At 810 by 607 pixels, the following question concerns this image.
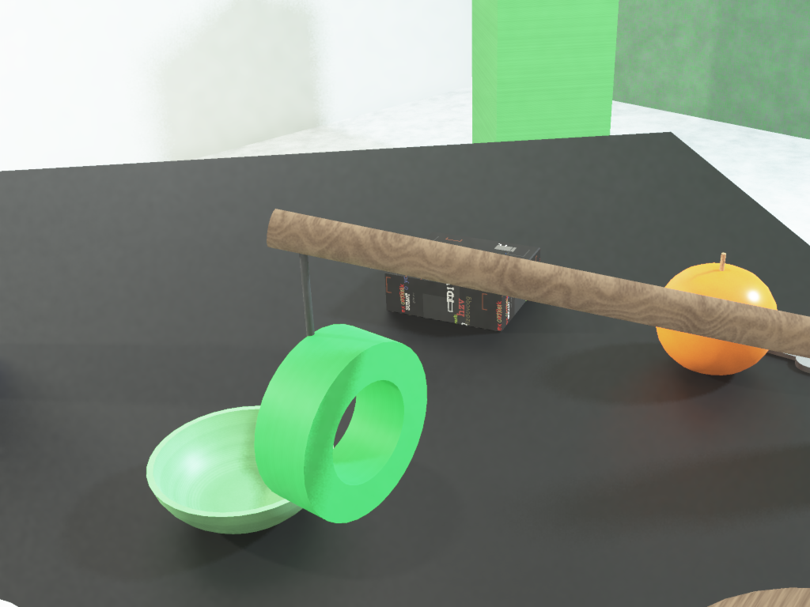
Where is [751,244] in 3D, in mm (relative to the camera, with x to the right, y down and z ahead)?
(264, -45, 708)

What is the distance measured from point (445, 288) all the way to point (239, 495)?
0.693ft

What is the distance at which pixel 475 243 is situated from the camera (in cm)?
65.5

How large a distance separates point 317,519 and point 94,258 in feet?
1.244

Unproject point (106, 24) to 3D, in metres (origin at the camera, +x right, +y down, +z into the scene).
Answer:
(-0.882, -0.826, 2.744)

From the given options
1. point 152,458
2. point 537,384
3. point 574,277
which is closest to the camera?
point 574,277

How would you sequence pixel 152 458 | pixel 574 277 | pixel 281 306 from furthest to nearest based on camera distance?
pixel 281 306 > pixel 152 458 > pixel 574 277

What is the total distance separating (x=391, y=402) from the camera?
282mm

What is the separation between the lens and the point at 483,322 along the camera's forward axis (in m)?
0.599

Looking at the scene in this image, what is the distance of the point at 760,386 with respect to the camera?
52.9 cm

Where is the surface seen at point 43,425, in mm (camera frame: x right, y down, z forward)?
(-201, 68, 518)

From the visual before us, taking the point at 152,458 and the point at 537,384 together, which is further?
the point at 537,384

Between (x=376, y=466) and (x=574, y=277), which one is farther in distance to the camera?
(x=376, y=466)

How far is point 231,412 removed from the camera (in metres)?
0.474

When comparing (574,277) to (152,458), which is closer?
(574,277)

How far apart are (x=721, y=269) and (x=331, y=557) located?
0.271 meters

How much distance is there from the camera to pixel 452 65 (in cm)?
375.2

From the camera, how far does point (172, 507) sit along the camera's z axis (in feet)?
1.336

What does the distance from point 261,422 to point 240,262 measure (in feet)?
1.538

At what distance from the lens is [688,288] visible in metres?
0.519

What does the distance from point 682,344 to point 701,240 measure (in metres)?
0.224

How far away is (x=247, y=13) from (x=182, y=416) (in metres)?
2.752

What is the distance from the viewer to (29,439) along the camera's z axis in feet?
1.660
